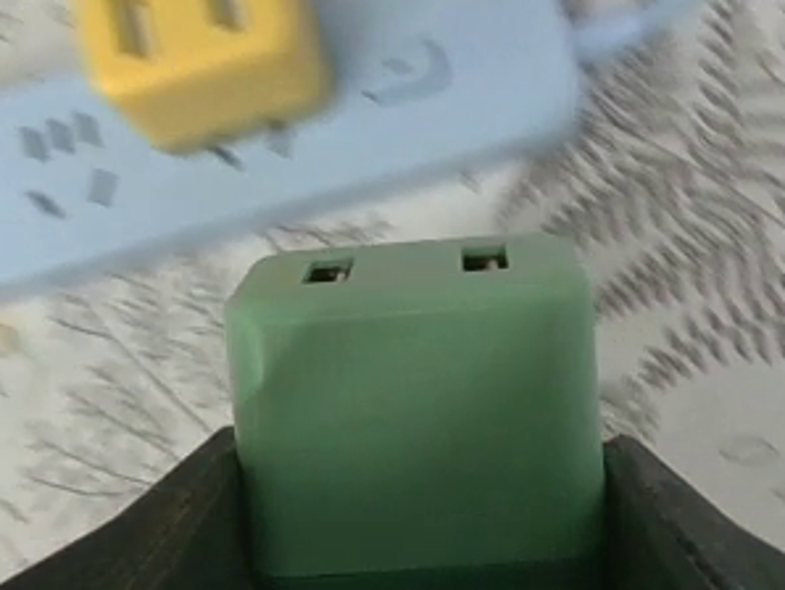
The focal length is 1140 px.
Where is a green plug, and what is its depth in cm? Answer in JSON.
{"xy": [420, 401], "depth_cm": 12.2}
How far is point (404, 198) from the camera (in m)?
0.278
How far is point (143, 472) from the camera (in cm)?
27.6
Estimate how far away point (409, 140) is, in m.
0.251
